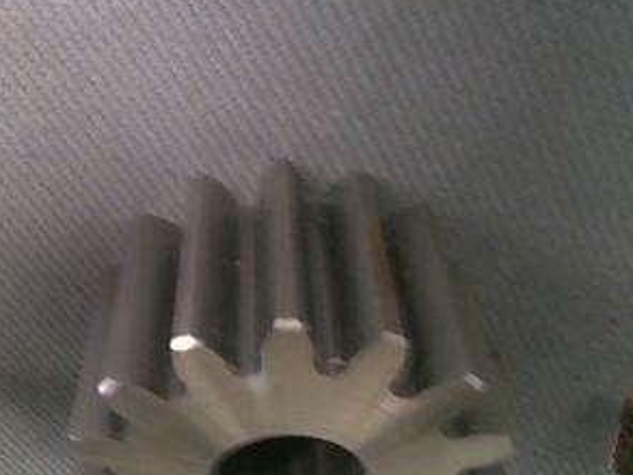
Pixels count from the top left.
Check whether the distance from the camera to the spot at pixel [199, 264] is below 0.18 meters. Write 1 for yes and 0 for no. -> 1
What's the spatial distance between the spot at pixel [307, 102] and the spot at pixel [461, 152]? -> ~0.016 meters.
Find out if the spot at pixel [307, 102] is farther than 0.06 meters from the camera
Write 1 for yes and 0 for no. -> 1
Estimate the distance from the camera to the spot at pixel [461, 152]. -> ~0.086 meters.
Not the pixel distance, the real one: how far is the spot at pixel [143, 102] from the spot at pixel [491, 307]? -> ~0.046 meters.
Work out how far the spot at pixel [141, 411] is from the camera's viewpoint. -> ~0.075 meters.
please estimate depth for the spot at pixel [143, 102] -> ~0.079 meters.
